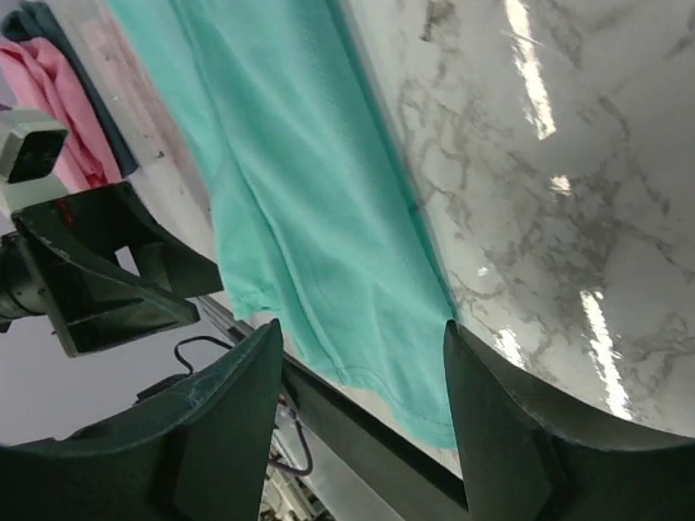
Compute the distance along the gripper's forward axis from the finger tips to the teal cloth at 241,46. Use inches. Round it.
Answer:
4
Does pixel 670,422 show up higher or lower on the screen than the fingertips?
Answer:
lower
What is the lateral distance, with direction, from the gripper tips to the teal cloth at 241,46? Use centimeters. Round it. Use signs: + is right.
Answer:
-4
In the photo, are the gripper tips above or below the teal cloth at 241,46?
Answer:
below
